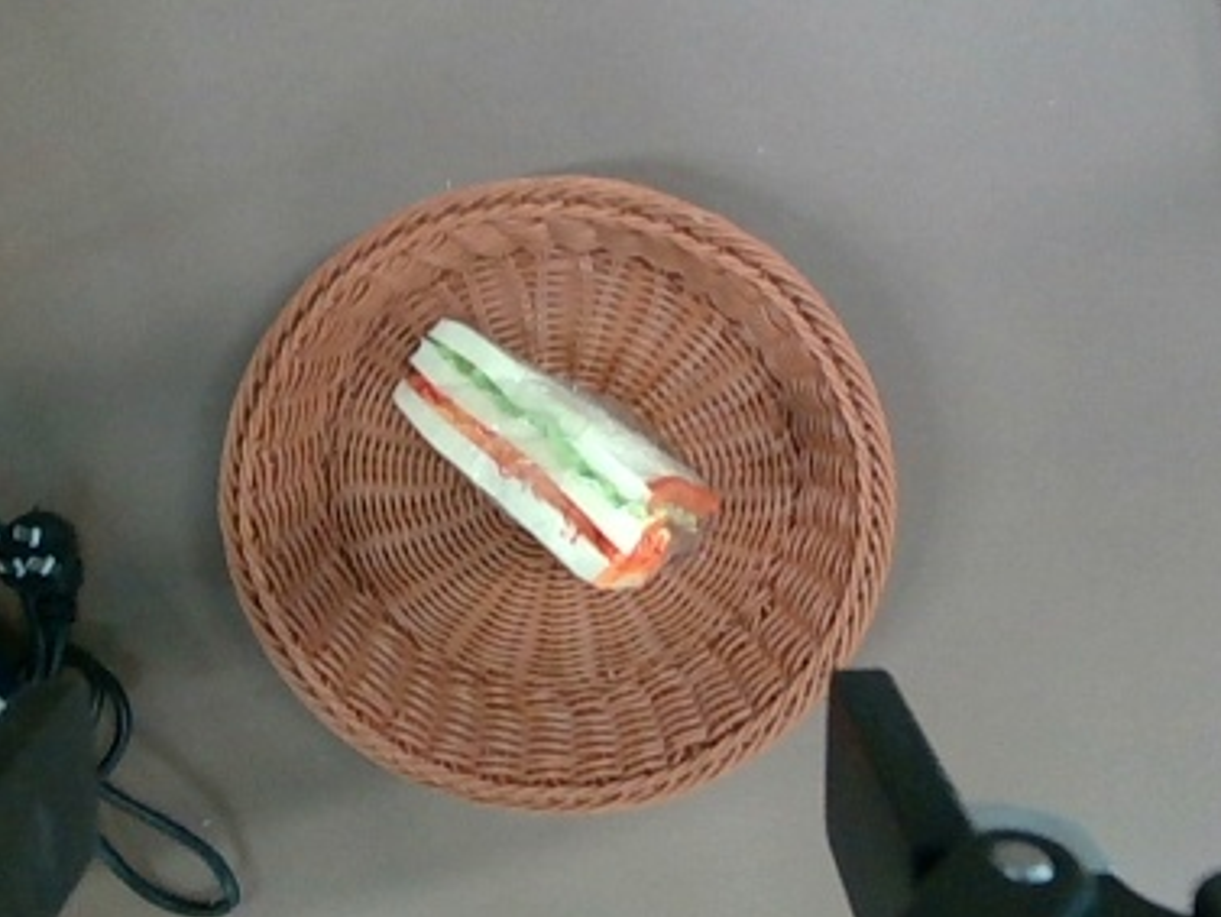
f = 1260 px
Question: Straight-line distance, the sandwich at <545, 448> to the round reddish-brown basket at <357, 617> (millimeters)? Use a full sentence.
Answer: The Euclidean distance from the sandwich at <545, 448> to the round reddish-brown basket at <357, 617> measures 144 mm.

